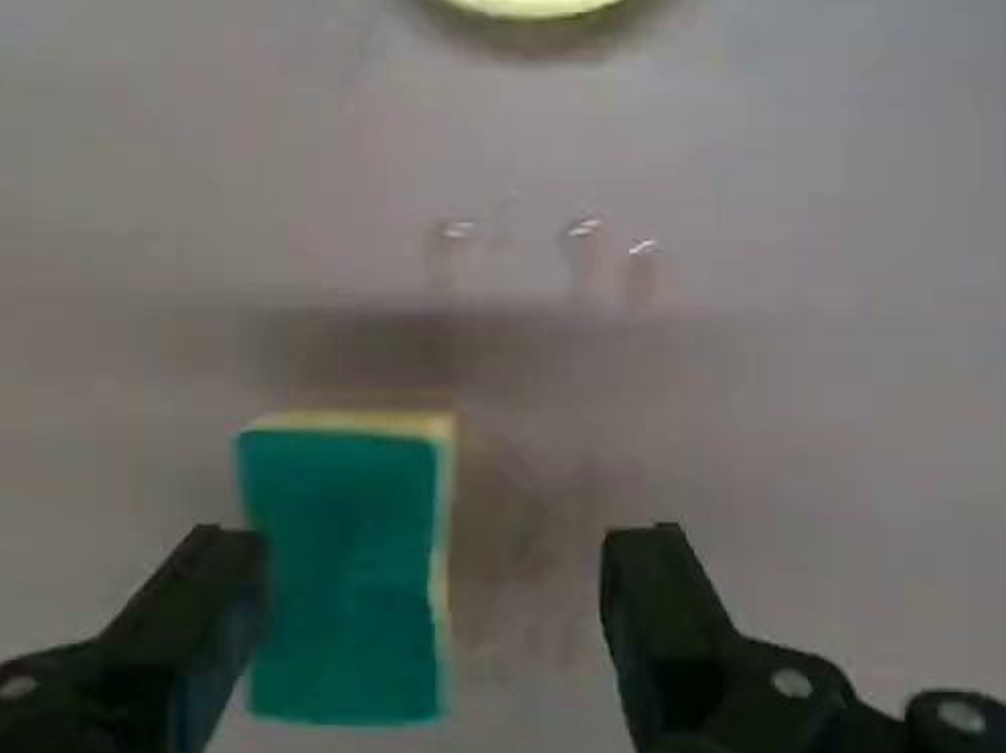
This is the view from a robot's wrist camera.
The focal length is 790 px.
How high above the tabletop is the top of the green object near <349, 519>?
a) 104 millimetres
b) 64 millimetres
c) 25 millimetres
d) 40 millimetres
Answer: d
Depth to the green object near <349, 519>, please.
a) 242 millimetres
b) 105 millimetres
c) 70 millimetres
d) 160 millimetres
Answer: a
